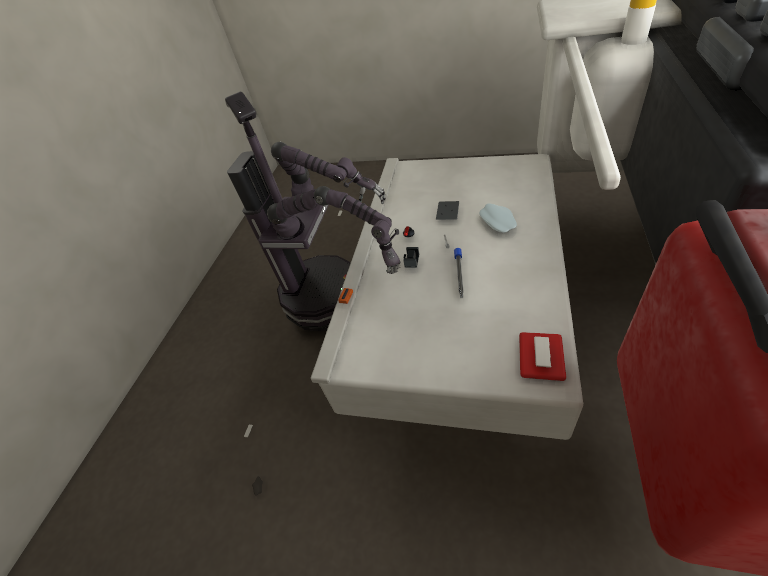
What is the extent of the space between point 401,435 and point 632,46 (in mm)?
2429

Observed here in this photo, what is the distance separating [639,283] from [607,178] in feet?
5.970

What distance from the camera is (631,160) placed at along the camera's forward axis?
2.361m

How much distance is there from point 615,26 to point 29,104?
3194 millimetres

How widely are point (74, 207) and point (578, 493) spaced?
327.9cm

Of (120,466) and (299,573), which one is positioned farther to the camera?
(120,466)

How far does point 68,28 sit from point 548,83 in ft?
9.602

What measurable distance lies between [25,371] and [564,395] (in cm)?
279.1

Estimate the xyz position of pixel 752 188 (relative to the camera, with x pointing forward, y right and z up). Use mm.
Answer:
(1305, 1170, 316)

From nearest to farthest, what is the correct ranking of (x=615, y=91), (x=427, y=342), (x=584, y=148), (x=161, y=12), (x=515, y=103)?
(x=427, y=342) < (x=615, y=91) < (x=584, y=148) < (x=161, y=12) < (x=515, y=103)

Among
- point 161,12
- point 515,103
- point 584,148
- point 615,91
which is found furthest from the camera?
point 515,103

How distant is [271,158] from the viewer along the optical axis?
15.554 ft

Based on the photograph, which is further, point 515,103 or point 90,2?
point 515,103

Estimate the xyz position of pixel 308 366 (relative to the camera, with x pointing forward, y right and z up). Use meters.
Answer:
(2.834, -0.520, -0.541)

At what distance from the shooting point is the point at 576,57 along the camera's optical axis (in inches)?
80.62

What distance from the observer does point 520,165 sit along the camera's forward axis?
2787mm

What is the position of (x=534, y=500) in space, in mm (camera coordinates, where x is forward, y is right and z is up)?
(2052, 751, -1060)

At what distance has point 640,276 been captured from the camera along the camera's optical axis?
288.3 centimetres

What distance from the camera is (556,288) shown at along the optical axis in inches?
79.59

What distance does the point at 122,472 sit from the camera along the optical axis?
252.7cm

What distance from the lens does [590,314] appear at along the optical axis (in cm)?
273.8

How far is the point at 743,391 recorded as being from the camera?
0.841 meters
